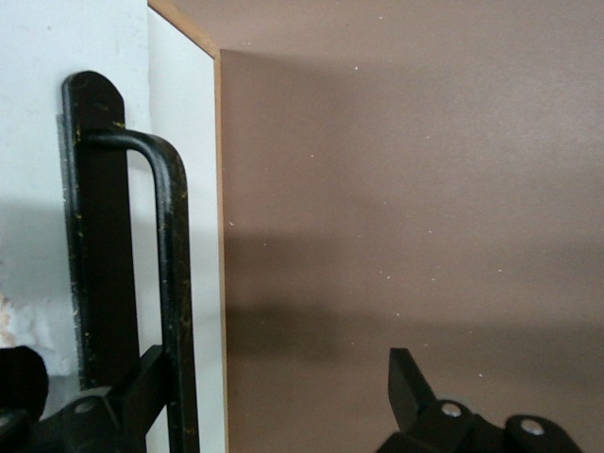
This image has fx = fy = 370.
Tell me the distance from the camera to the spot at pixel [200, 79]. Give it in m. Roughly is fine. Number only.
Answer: 0.25
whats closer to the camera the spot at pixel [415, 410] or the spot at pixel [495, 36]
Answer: spot at pixel [415, 410]
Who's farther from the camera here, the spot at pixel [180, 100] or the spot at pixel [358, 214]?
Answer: spot at pixel [358, 214]
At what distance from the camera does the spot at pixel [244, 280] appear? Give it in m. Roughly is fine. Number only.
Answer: 0.30
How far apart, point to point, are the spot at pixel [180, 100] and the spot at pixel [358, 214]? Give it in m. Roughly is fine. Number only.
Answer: 0.15
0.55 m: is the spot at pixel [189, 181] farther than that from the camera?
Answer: no
